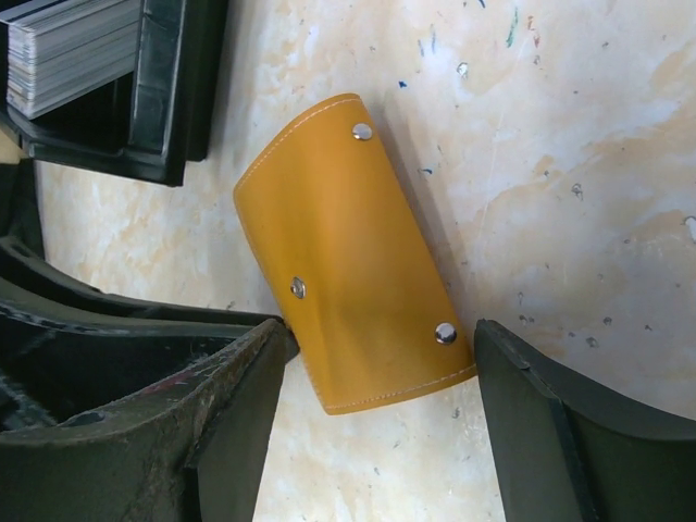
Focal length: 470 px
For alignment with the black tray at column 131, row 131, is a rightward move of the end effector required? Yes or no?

No.

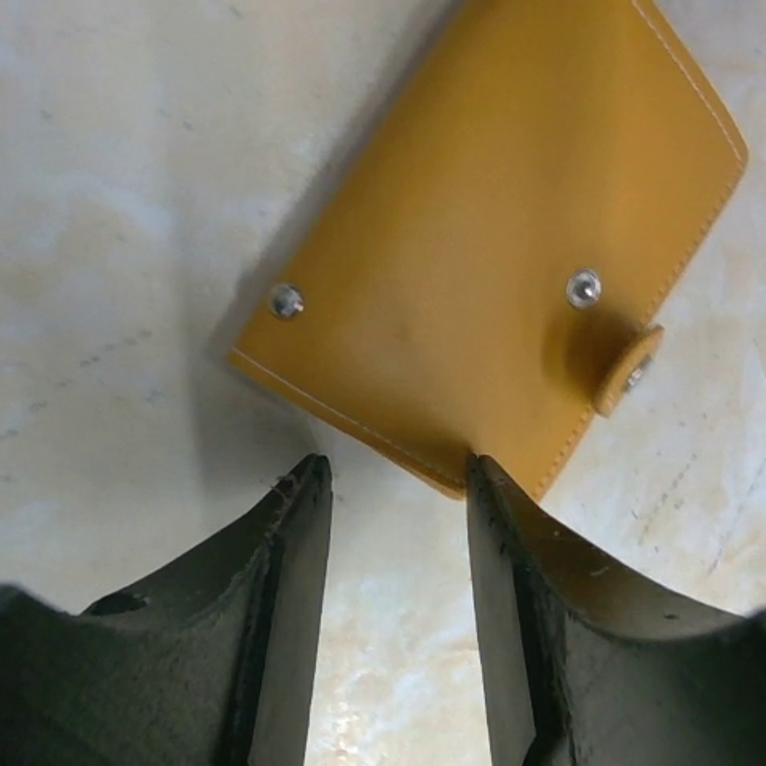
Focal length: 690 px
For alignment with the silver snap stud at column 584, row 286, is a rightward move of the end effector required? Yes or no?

Yes.

